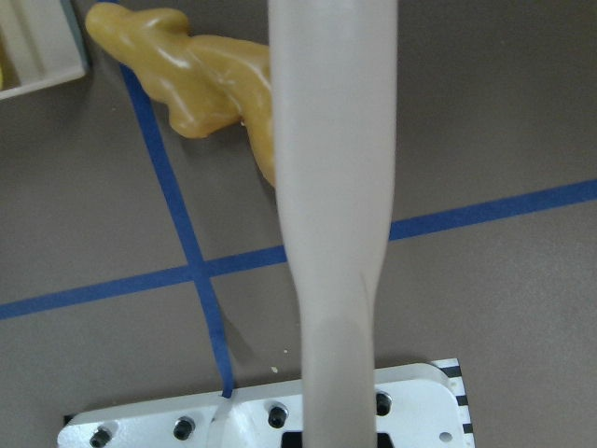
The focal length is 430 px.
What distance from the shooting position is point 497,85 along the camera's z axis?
0.196 m

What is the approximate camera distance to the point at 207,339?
0.259m

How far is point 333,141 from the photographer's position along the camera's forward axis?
112 millimetres

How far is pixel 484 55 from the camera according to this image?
0.193 metres

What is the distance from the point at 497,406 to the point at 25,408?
0.308 meters

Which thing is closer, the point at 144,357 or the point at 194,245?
the point at 194,245

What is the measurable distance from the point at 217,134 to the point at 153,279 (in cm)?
9.5

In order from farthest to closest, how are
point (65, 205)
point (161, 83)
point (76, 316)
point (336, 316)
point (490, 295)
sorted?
point (76, 316) > point (65, 205) > point (490, 295) > point (161, 83) > point (336, 316)

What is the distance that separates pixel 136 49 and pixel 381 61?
0.126 m

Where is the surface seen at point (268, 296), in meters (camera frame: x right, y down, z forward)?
(-0.018, 0.042, 0.244)

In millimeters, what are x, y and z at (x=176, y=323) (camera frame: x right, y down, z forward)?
(-74, 60, 259)

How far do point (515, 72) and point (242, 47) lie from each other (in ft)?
0.400

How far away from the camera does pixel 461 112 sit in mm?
201

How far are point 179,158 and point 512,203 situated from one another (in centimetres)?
17.0

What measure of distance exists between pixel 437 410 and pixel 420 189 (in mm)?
121

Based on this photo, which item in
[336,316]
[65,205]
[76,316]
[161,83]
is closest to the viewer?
[336,316]

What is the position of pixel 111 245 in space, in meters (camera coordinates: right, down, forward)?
(-0.109, 0.013, 0.250)

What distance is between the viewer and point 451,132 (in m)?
0.205

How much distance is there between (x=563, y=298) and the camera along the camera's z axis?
0.219 metres

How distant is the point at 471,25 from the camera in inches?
7.50

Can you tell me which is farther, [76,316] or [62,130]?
[76,316]

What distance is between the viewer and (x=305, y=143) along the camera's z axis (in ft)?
0.373

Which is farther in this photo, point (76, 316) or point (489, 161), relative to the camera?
point (76, 316)
